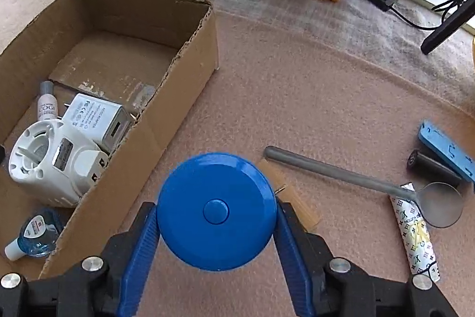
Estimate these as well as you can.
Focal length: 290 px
How should the cardboard box near (137, 47) be displaced, using the camera's left/right, up/down and forward/back directions, so that it sits where the blue lid near (215, 206) is?
right by 0.075 meters, down by 0.112 meters and back by 0.155 meters
Which way across the photo must the cardboard box near (137, 47) be dragged so that it reaches the small blue bottle? Answer right or left.
left
The cardboard box near (137, 47) is fixed in place. Closer to the camera or farther from it: which way does the small blue bottle have to go to reach it?
farther
I'm curious, is the blue lid wider than 0.1 meters?
no
Which way, up or down in the image, would the small blue bottle have to slide to end up at the cardboard box near (137, 47)?
up
